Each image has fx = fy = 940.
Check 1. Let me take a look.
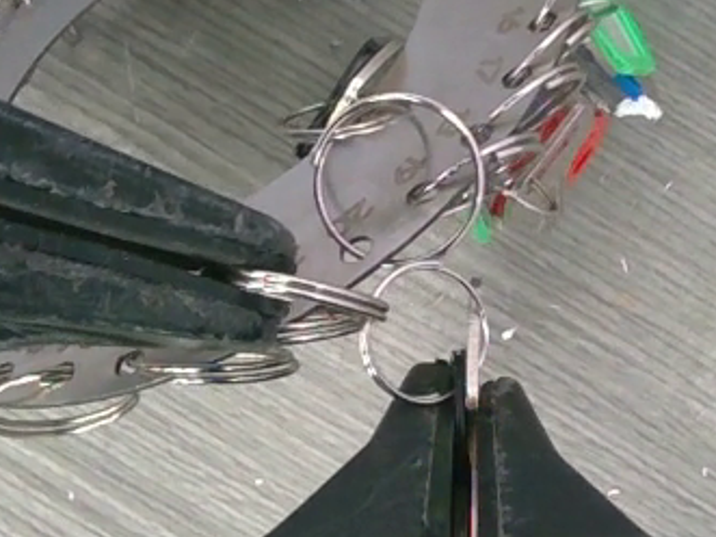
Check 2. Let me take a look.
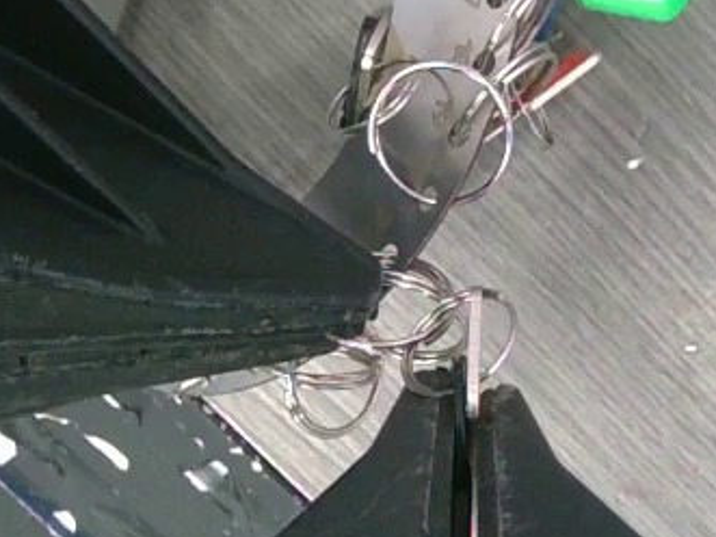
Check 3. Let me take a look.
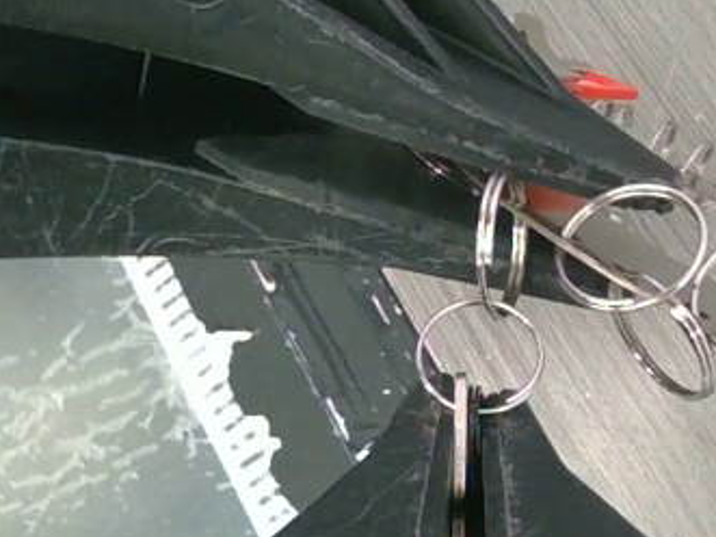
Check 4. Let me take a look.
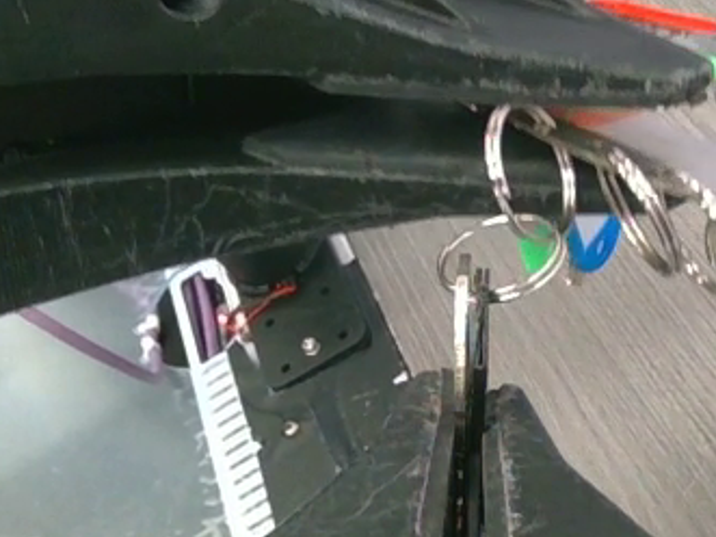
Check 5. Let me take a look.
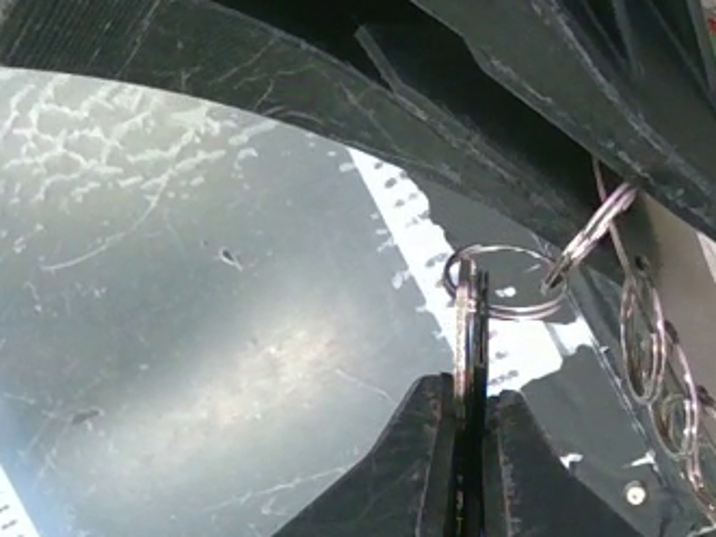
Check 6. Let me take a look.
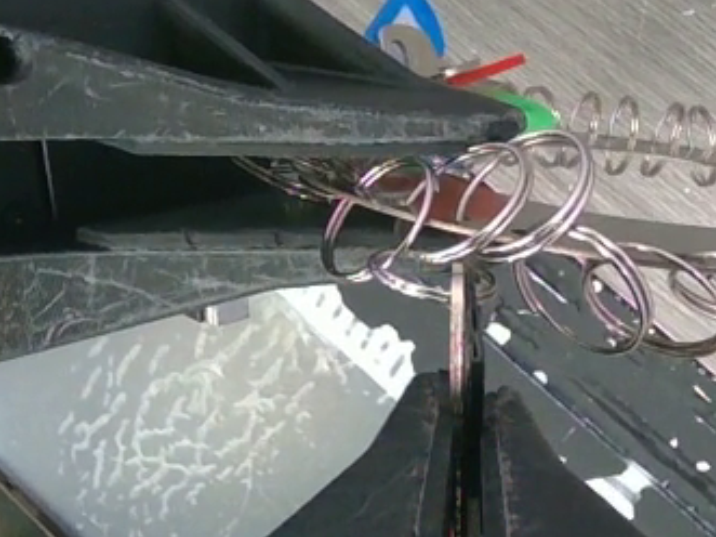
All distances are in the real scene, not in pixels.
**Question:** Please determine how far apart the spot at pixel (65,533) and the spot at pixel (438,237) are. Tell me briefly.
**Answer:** Somewhere around 615 millimeters.

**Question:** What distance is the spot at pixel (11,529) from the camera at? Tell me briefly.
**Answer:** Roughly 714 millimeters from the viewpoint.

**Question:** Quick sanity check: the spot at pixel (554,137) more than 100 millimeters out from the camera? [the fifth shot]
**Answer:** yes

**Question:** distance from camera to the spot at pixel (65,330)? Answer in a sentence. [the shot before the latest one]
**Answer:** It's roughly 585 millimeters from the lens.

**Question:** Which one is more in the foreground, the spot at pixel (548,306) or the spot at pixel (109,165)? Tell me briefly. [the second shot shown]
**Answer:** The spot at pixel (109,165).

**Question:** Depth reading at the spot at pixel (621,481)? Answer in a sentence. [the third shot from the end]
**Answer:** It's about 448 millimeters away.

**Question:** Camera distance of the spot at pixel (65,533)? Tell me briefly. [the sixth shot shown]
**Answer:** About 693 millimeters from the camera.

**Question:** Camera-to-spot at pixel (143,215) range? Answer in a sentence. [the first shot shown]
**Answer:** That's 98 millimeters.

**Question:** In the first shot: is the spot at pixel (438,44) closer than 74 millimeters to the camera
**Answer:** no

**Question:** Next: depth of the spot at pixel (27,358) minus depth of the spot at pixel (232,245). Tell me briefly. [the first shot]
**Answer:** By about 35 millimeters.

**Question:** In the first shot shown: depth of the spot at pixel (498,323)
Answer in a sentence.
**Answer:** The depth is 229 millimeters.

